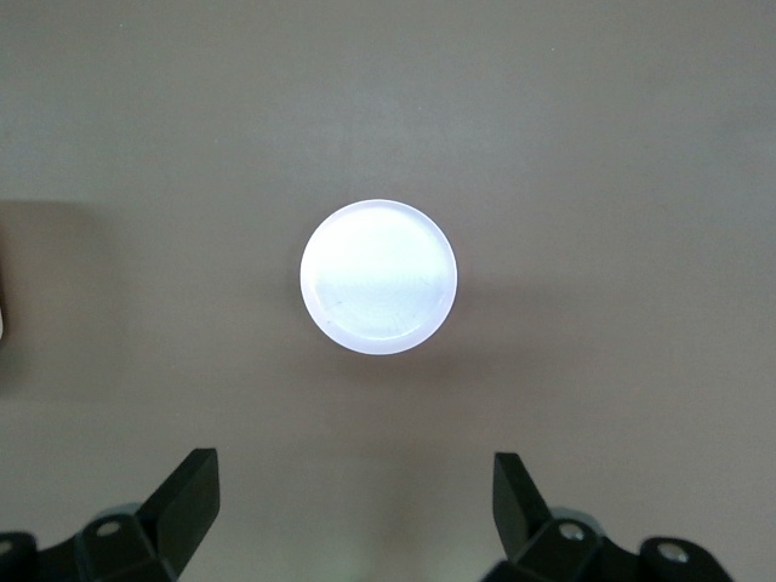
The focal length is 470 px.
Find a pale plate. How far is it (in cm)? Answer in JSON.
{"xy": [378, 278], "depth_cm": 56.5}
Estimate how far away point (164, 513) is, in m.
0.11
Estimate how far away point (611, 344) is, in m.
0.58
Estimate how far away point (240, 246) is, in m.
0.57
